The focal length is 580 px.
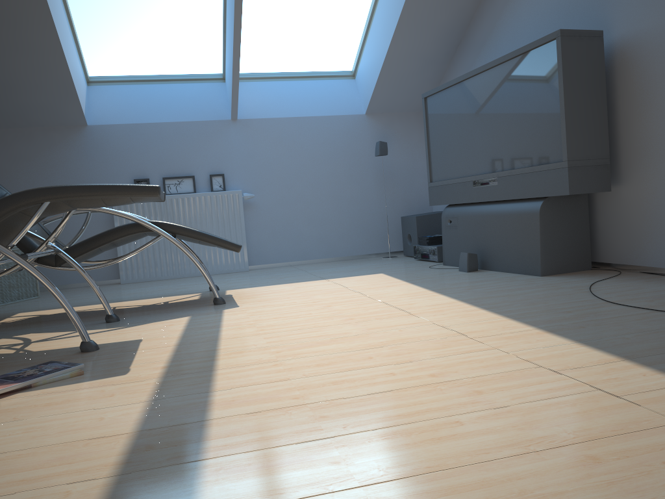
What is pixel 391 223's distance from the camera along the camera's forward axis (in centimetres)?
613

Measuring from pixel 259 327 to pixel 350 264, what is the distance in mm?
2864

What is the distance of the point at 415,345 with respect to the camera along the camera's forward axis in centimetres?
209

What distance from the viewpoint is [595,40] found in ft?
11.1

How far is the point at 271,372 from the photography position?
73.9 inches

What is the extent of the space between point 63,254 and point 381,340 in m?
1.91

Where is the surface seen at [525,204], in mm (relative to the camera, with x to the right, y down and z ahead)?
(1251, -288, 3730)

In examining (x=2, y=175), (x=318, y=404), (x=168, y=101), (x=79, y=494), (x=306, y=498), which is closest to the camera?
(x=306, y=498)

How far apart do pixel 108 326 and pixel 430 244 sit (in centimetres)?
297

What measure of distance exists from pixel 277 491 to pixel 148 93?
5308 mm

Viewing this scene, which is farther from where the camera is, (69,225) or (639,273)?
(69,225)

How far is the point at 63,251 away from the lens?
10.3 feet

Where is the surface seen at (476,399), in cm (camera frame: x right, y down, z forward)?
(37, 38, 146)

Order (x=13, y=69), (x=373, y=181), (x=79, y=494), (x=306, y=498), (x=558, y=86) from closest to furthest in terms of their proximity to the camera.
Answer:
(x=306, y=498) → (x=79, y=494) → (x=558, y=86) → (x=13, y=69) → (x=373, y=181)

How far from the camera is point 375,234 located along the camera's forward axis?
6094 millimetres

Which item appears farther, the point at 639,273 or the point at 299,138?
the point at 299,138

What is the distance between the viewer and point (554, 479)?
1.02 meters

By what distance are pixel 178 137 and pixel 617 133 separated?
385 centimetres

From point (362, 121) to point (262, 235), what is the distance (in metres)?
1.58

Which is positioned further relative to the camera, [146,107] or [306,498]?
[146,107]

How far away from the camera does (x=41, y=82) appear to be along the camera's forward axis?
4788 mm

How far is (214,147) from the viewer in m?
5.66

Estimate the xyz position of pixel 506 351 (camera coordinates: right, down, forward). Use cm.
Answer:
(57, 34, 190)
